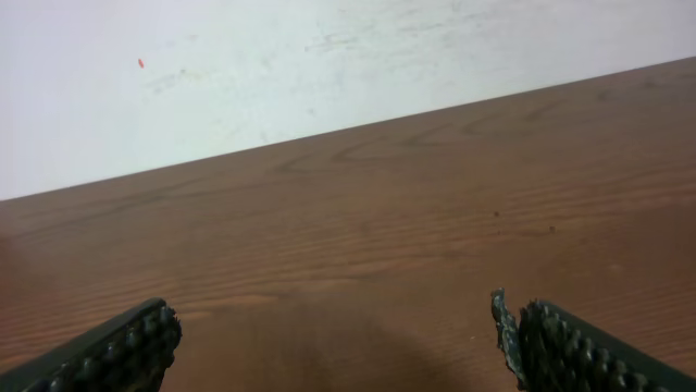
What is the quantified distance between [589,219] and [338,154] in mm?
333

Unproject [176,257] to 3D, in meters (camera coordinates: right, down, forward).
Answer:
(-0.193, 0.067, 0.389)

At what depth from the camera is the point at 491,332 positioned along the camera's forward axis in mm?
262

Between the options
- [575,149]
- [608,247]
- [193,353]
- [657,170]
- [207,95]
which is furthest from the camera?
[207,95]

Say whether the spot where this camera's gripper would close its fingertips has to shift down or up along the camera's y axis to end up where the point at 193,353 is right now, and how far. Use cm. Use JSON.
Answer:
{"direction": "down", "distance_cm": 9.3}

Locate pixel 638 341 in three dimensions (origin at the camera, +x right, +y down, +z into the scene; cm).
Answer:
(19.8, 10.0, 24.1)

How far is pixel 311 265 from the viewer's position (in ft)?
1.144

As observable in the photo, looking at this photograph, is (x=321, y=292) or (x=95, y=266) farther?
(x=95, y=266)

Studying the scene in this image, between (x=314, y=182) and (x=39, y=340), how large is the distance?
32.3 cm

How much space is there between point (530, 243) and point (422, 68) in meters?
0.366

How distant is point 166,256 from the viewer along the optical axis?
15.50 inches

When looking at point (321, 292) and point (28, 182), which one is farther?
point (28, 182)

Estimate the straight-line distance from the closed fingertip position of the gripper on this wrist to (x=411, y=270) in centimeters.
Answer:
23.8

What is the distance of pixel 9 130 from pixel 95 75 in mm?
162

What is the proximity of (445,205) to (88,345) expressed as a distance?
1.208 feet

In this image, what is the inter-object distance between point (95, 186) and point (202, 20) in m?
0.323

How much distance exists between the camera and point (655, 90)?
0.564 m

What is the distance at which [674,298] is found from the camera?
0.862 ft

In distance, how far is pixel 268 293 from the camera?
1.070ft

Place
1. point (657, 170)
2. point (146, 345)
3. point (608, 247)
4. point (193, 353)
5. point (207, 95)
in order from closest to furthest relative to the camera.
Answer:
point (146, 345), point (193, 353), point (608, 247), point (657, 170), point (207, 95)

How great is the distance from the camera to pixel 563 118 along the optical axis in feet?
1.746

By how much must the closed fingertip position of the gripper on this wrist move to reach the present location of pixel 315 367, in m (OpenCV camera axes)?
(-0.025, 0.092, 0.164)

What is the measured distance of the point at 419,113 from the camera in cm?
62.6

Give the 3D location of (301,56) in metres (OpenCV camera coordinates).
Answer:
(-0.076, -0.217, 0.545)

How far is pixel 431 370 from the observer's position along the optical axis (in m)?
0.245

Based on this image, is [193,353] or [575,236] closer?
[193,353]

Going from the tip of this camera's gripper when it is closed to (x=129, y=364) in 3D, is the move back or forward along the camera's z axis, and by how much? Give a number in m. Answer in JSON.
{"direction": "back", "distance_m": 0.020}
